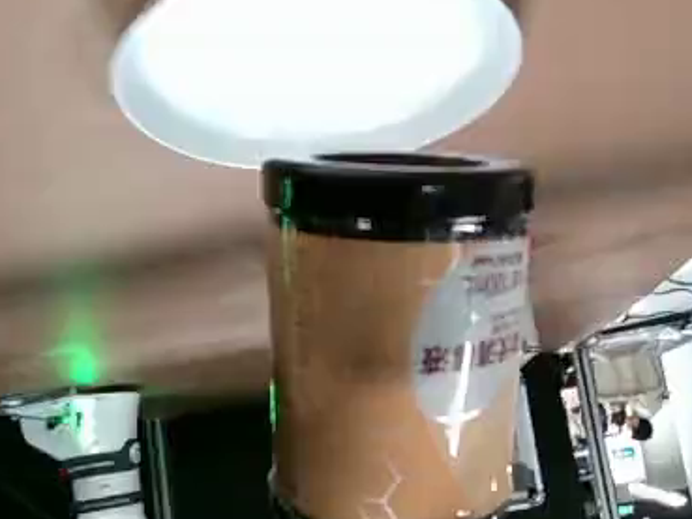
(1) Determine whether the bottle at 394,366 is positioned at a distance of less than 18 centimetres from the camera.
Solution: Yes.
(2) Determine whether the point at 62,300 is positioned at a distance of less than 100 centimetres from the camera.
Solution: Yes.
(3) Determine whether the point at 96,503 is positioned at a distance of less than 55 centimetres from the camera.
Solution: No.
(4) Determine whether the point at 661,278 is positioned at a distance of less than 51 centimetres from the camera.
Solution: No.
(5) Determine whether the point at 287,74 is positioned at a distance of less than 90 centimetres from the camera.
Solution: Yes.
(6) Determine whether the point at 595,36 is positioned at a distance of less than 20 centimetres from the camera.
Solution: No.
